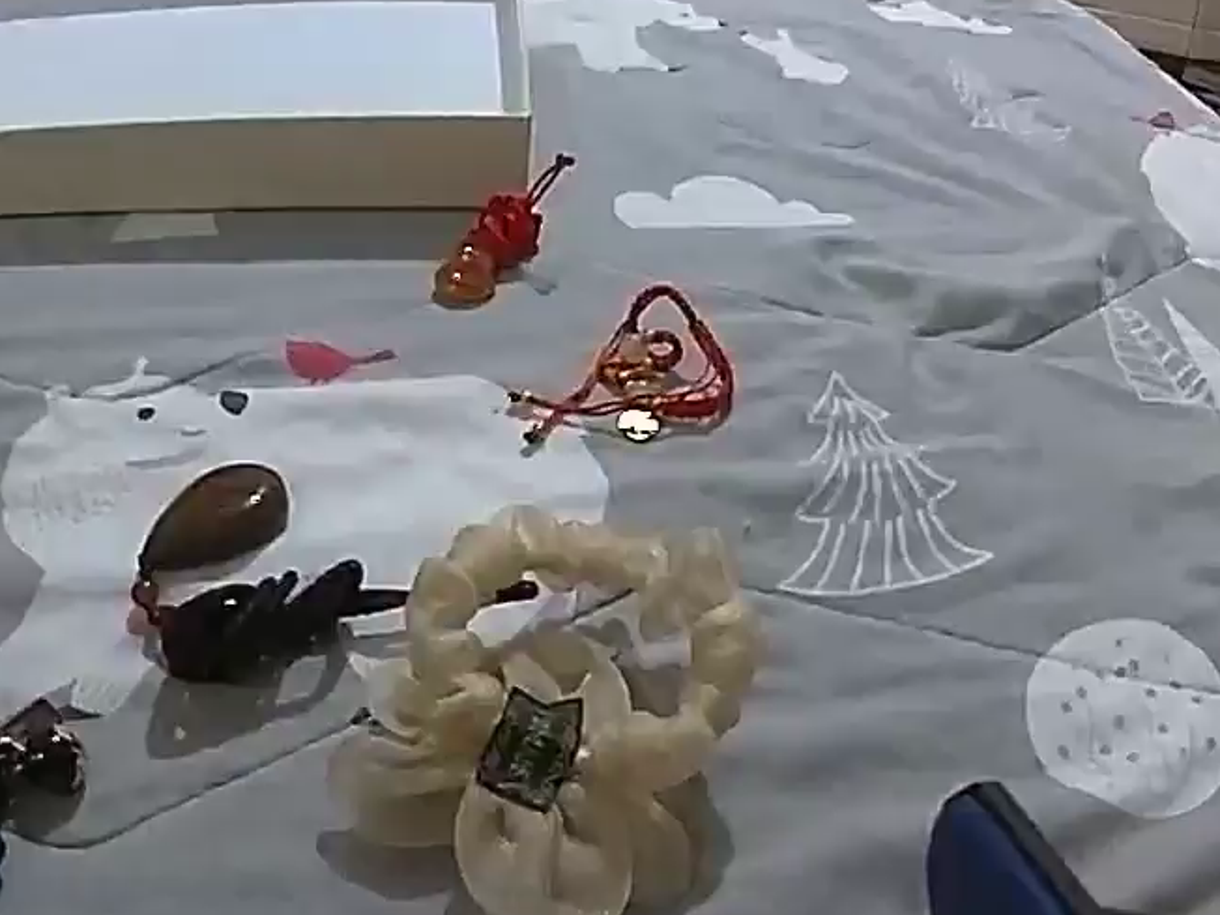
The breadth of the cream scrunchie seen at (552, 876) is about 5.7 cm.
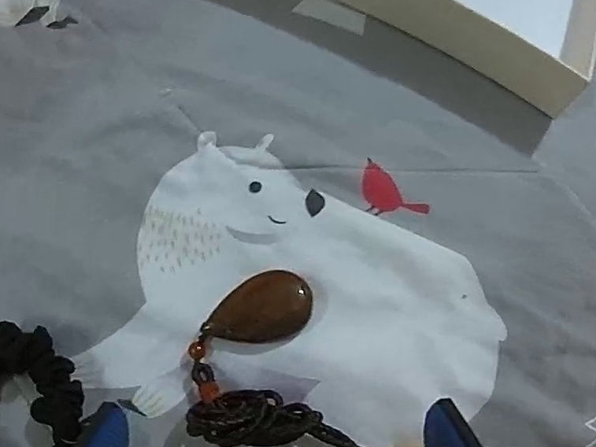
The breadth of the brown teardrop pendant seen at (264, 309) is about 3.3 cm.
